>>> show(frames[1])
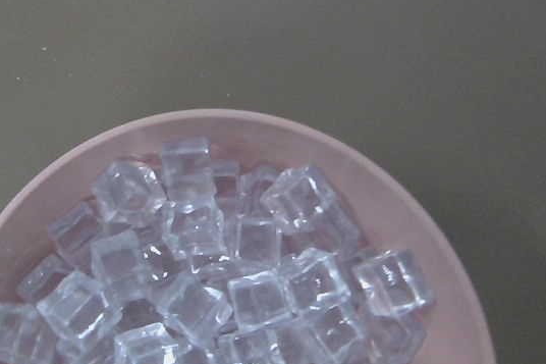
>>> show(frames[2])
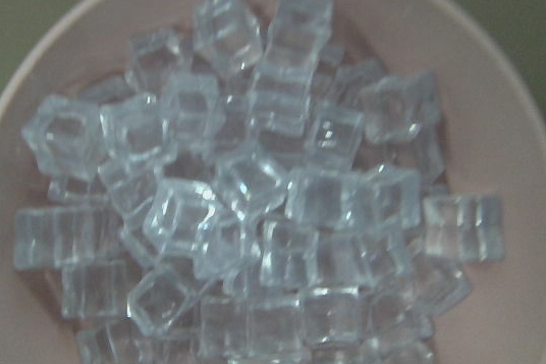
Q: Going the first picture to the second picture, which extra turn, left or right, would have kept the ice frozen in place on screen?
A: left
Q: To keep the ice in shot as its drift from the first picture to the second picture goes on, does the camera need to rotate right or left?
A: left
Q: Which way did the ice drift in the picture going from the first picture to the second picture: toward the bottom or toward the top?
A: toward the top
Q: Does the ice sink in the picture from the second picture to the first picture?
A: yes
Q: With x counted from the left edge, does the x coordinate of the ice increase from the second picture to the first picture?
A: yes
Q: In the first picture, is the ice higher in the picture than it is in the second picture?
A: no
